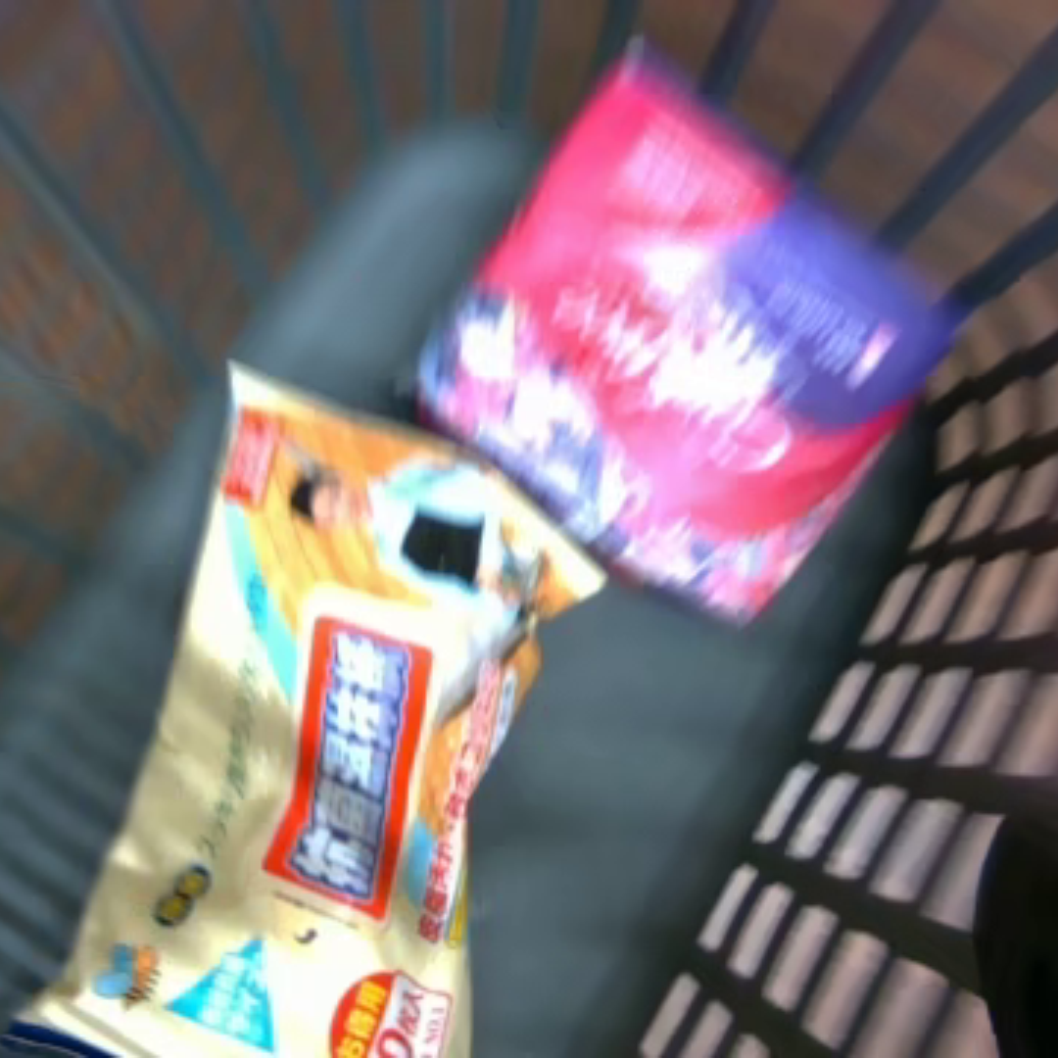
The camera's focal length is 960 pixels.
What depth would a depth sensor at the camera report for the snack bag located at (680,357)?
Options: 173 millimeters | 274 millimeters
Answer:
274 millimeters
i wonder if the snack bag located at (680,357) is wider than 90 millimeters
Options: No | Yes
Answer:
Yes
